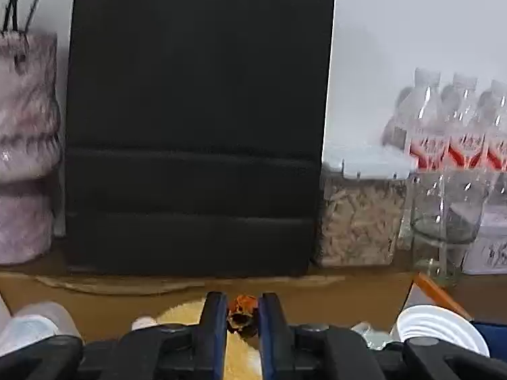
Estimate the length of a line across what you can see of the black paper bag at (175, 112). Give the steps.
Actual span ≈ 24.9 cm
Edge pixels: (66, 105), (324, 122)
Apparent span = √((324 - 66)² + (122 - 105)²) = 259 px
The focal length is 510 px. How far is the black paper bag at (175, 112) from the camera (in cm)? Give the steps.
Distance = focal length × actual span / apparent span = 510 × 24.9 / 259 = 49.0 cm
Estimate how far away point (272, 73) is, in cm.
47.1
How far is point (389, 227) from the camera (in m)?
0.544
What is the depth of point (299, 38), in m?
0.462
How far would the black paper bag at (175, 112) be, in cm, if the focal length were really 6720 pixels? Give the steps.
Distance = focal length × actual span / apparent span = 6720 × 24.9 / 259 = 646.1 cm
